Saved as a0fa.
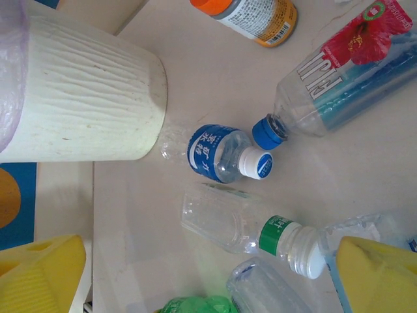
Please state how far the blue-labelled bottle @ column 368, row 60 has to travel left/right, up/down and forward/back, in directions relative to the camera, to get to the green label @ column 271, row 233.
Left 0.052 metres, down 0.133 metres, forward 0.056 metres.
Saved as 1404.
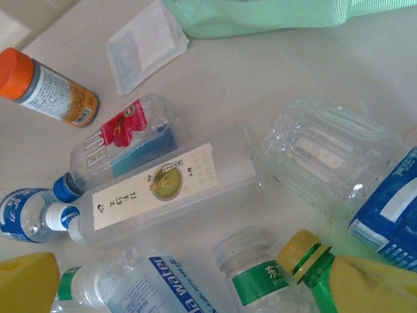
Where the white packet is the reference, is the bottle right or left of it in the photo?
Left.
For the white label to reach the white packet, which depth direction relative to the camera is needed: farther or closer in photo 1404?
Farther.
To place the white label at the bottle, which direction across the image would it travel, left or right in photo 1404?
Left.
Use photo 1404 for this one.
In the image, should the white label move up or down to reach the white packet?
Up.
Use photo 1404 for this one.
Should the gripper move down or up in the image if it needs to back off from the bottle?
Down.
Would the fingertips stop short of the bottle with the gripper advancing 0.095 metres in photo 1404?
Yes.
